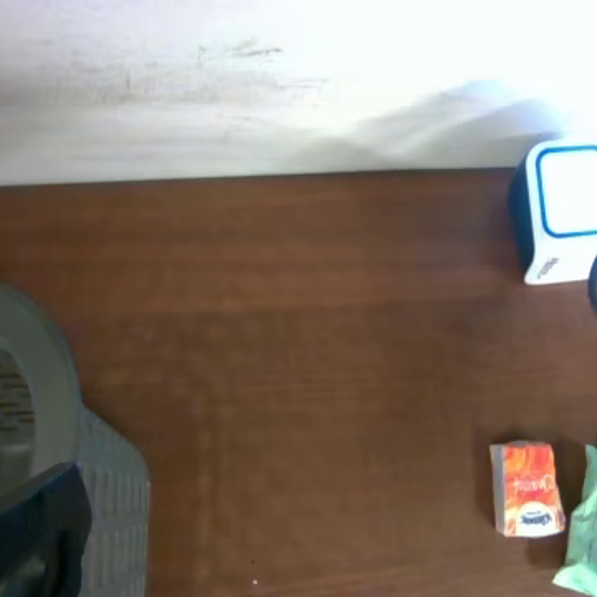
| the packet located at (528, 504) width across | 5.4 centimeters. |
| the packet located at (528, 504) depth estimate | 45.9 centimeters. |
